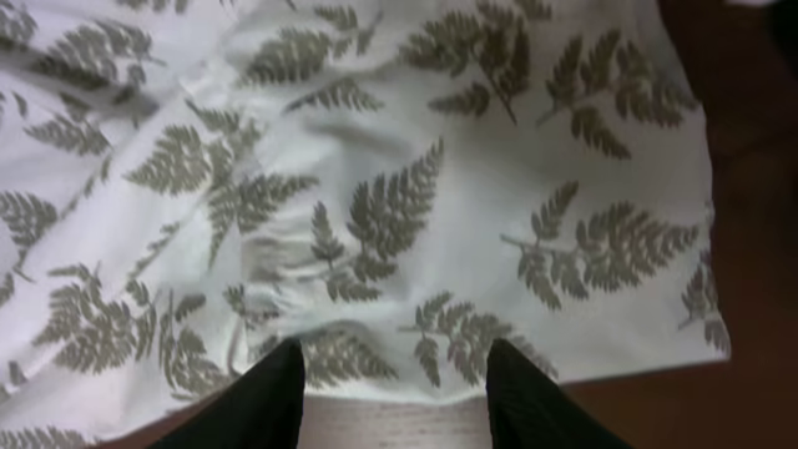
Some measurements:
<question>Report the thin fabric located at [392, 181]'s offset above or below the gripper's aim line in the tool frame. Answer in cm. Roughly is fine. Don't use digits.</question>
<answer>up: one centimetre</answer>
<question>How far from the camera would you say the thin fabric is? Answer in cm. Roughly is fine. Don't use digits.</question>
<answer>nineteen centimetres</answer>
